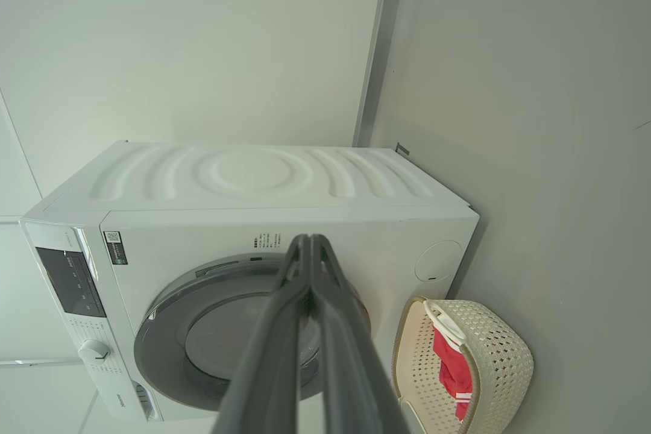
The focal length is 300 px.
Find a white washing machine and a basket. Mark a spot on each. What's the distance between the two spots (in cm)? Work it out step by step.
White washing machine: pixel (161, 234), depth ≈ 47.3 cm
Basket: pixel (496, 351), depth ≈ 44.6 cm
Gap across the image ≈ 55.4 cm
Depth gap = 47.3 − 44.6 = 2.7 cm
Straight-line distance = √(gap across the image² + depth gap²) = √(55.4² + 2.7²) = 55.5 cm
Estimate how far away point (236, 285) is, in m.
0.51
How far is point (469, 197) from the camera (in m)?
0.62
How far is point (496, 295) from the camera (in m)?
0.54
